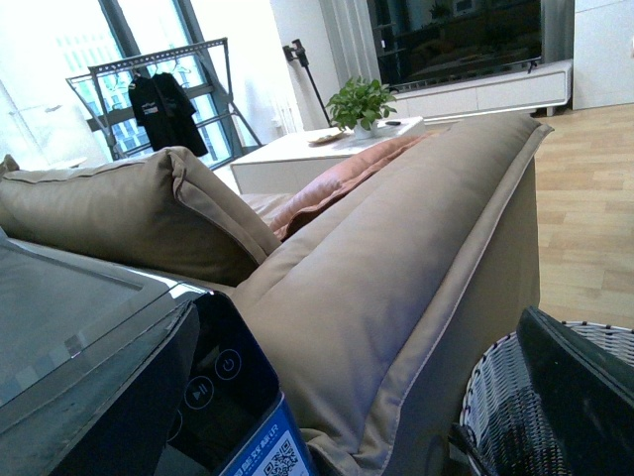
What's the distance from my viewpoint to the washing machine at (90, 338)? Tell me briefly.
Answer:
The washing machine at (90, 338) sits 23.3 centimetres from the camera.
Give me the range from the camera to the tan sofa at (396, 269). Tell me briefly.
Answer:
The tan sofa at (396, 269) has a depth from the camera of 49.4 centimetres.
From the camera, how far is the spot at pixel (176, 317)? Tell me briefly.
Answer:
The spot at pixel (176, 317) lies at roughly 8.8 centimetres from the camera.
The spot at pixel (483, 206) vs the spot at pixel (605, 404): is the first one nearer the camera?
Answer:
no
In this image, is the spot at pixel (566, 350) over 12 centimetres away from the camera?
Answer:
no
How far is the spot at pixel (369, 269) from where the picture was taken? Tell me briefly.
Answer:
In camera coordinates, the spot at pixel (369, 269) has a depth of 48.5 centimetres.
